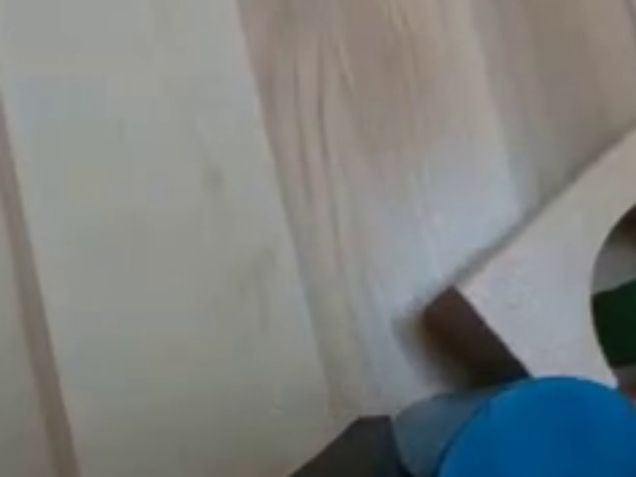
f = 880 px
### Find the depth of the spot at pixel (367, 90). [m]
0.170 m

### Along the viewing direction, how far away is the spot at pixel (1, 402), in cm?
15.7 cm

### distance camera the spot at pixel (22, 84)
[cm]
16.8 cm

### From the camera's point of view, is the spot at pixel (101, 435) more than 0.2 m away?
nope

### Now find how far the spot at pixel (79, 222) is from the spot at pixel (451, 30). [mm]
78 mm

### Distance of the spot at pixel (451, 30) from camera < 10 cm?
nope

